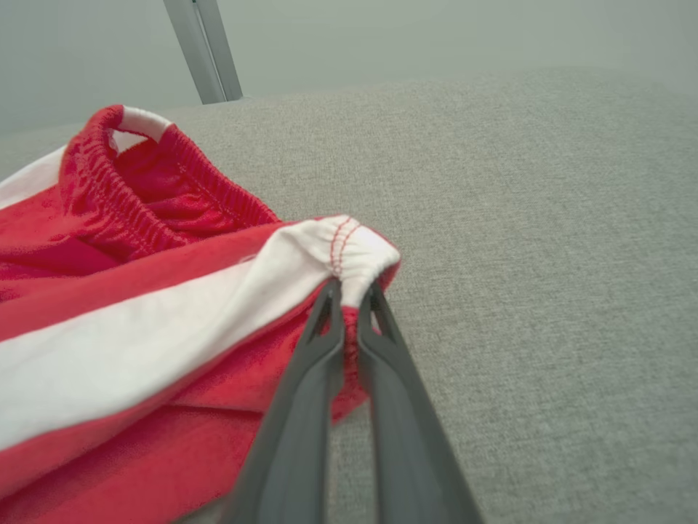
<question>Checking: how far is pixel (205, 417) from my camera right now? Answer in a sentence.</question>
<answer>Pixel (205, 417) lies at roughly 104 millimeters from the camera.</answer>
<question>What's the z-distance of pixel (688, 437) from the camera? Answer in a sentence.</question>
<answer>The picture puts pixel (688, 437) at a depth of 110 millimeters.</answer>
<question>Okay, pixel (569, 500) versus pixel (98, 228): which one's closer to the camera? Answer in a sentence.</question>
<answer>Comparing pixel (569, 500) with pixel (98, 228), the nearer to the camera is pixel (569, 500).</answer>
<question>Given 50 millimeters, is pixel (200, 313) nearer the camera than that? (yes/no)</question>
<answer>no</answer>
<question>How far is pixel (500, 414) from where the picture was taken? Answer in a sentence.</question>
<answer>From where the picture was taken, pixel (500, 414) is about 118 millimeters away.</answer>
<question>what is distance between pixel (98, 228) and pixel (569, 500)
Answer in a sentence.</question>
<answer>The straight-line distance between pixel (98, 228) and pixel (569, 500) is 184 millimeters.</answer>
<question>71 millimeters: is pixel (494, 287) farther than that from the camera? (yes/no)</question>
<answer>yes</answer>
